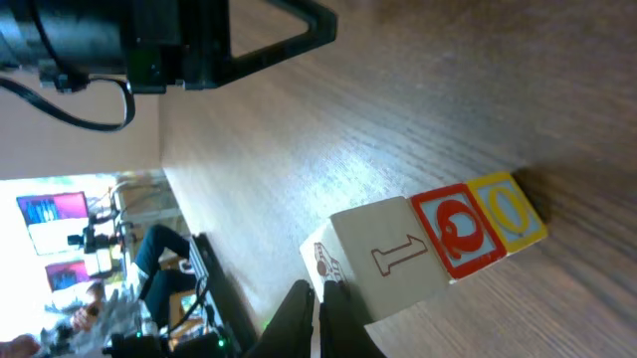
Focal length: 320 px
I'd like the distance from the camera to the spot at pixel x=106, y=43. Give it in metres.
roughly 0.135 metres
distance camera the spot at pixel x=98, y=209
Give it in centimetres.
roughly 211.0 centimetres
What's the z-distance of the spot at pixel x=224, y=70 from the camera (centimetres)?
roughly 16.0 centimetres
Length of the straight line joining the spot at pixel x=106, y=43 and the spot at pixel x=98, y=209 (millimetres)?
roughly 2404 millimetres
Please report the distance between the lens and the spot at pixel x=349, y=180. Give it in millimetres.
roughly 222 millimetres
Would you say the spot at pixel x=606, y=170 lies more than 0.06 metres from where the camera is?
yep
